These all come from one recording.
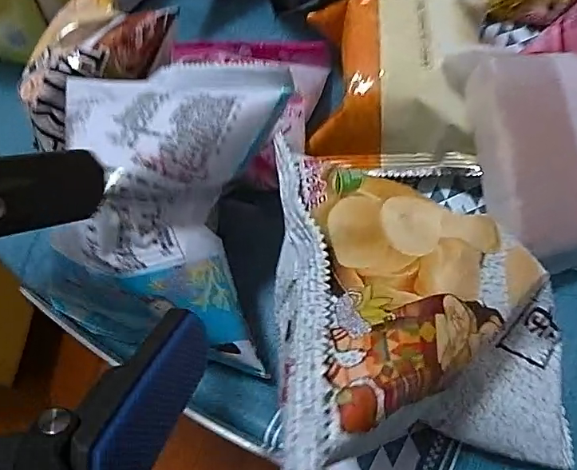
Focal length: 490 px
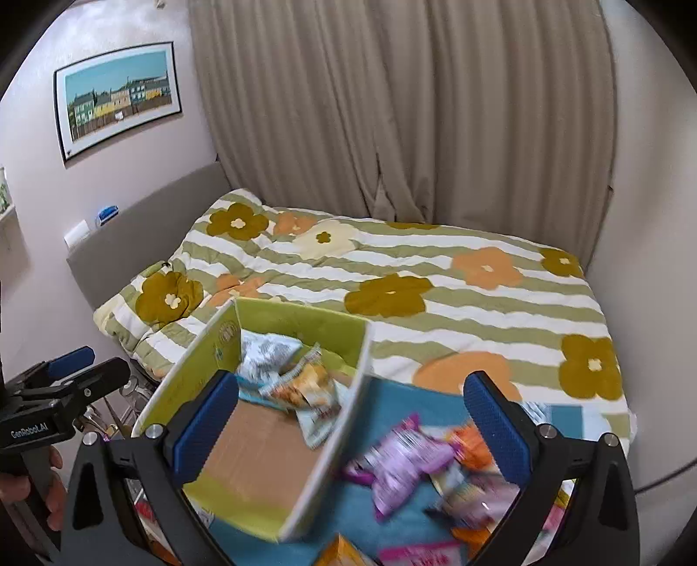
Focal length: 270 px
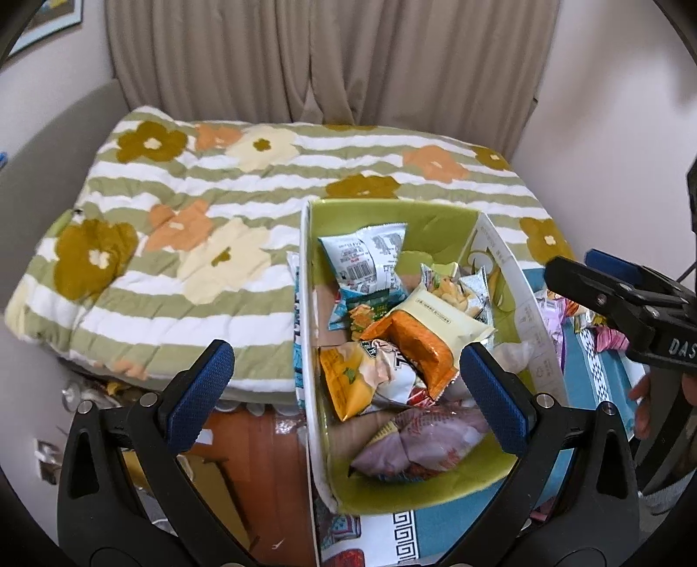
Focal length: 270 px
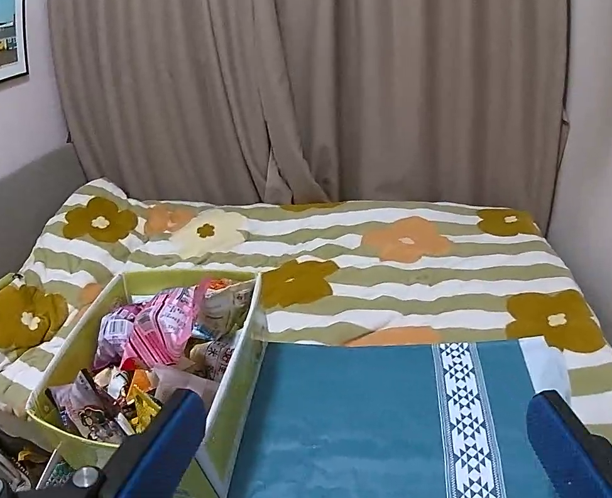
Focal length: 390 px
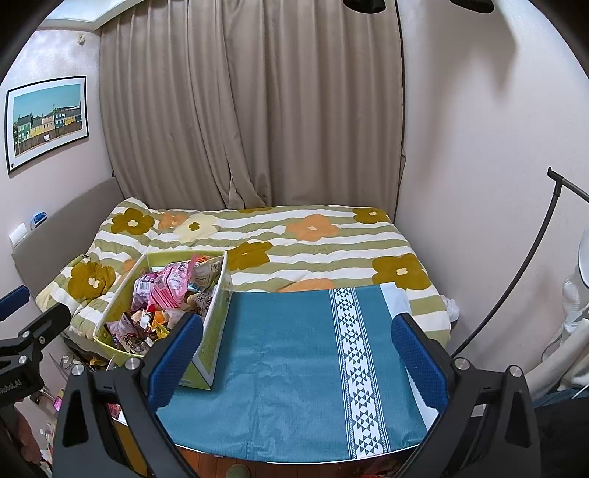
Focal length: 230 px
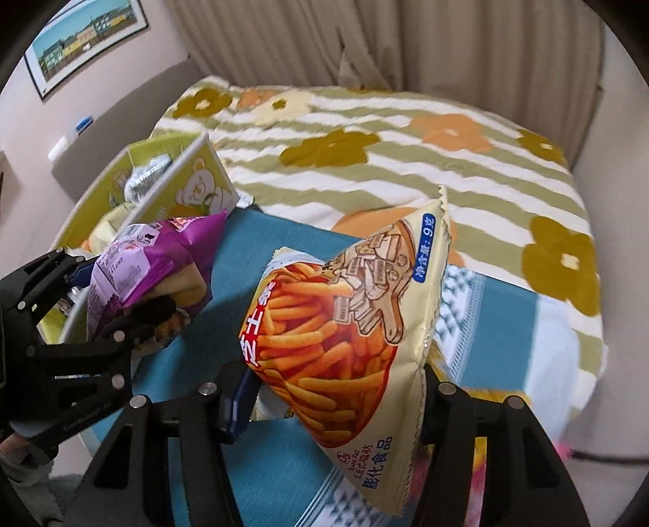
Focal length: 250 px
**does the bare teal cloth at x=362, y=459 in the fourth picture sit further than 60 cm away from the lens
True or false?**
False.

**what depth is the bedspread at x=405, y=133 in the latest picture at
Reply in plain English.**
By my estimate, the bedspread at x=405, y=133 in the latest picture is 67.8 cm from the camera.

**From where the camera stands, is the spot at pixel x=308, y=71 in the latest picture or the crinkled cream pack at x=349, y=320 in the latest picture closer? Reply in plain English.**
Between the spot at pixel x=308, y=71 in the latest picture and the crinkled cream pack at x=349, y=320 in the latest picture, the lens is nearest to the crinkled cream pack at x=349, y=320 in the latest picture.

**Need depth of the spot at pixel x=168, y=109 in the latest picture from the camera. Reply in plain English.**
The z-distance from the camera to the spot at pixel x=168, y=109 in the latest picture is 92.2 cm.

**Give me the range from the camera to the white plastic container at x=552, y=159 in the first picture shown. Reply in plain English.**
Measured from the camera, the white plastic container at x=552, y=159 in the first picture shown is 17.9 cm away.

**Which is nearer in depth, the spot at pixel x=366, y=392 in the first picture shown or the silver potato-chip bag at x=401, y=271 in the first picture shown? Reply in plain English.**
Of the spot at pixel x=366, y=392 in the first picture shown and the silver potato-chip bag at x=401, y=271 in the first picture shown, nearest the camera position is the spot at pixel x=366, y=392 in the first picture shown.

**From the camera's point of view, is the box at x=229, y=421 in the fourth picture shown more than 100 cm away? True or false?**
False.

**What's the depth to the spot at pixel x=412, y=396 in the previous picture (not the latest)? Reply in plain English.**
The spot at pixel x=412, y=396 in the previous picture (not the latest) sits 33.4 cm from the camera.

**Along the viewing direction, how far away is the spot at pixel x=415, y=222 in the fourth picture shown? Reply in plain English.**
The picture puts the spot at pixel x=415, y=222 in the fourth picture shown at a depth of 132.2 cm.

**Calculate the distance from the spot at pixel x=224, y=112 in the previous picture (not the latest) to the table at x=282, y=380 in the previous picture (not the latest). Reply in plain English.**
Measured in 3D, the distance from the spot at pixel x=224, y=112 in the previous picture (not the latest) to the table at x=282, y=380 in the previous picture (not the latest) is 143.7 cm.

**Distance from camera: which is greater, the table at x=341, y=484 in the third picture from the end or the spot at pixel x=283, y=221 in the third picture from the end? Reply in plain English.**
Depth comparison of the table at x=341, y=484 in the third picture from the end and the spot at pixel x=283, y=221 in the third picture from the end: the farther is the spot at pixel x=283, y=221 in the third picture from the end.

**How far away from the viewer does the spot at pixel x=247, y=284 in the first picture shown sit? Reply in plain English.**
The spot at pixel x=247, y=284 in the first picture shown has a depth from the camera of 22.3 cm.

